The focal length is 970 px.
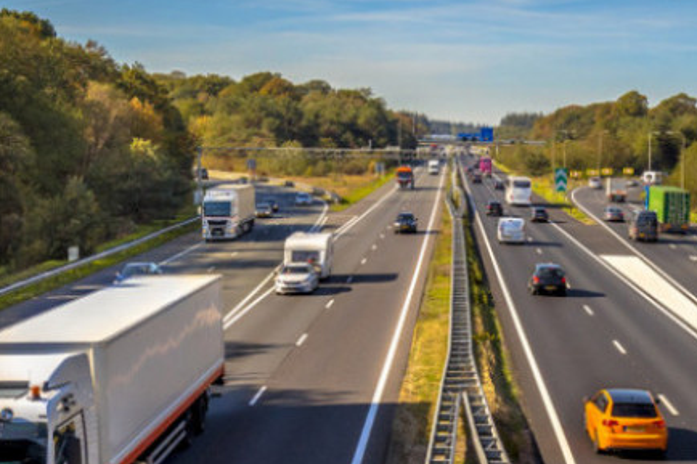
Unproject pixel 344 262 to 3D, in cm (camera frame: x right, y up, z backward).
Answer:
(-15, -193, -6122)

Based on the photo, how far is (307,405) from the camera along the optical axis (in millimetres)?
26750

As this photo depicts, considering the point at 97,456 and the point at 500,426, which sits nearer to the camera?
the point at 97,456

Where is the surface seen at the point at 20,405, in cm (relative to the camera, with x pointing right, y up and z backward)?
(-477, -257, -1512)

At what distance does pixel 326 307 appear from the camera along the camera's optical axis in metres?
44.2

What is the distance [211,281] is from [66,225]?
43.7m

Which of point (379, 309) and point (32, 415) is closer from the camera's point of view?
point (32, 415)

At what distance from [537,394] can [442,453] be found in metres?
8.80

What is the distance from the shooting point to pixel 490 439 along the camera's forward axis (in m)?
20.9

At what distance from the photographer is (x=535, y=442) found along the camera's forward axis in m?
23.4

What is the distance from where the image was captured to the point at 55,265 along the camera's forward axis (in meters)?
56.4

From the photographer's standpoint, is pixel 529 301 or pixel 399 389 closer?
pixel 399 389

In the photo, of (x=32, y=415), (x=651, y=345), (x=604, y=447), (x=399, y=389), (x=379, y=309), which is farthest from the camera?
(x=379, y=309)

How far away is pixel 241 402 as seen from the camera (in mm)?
27478

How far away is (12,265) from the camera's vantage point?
65.9 meters

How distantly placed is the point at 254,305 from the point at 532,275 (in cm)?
1705

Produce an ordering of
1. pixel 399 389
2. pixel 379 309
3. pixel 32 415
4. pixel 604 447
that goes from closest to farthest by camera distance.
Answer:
pixel 32 415
pixel 604 447
pixel 399 389
pixel 379 309

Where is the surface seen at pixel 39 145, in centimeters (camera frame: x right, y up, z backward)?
(-2313, 652, -7846)

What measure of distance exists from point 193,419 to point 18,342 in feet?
23.5

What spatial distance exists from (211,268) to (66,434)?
139 feet

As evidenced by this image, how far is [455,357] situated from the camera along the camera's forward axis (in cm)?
2936

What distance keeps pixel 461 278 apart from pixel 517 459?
2306 cm

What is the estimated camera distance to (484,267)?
58.1m
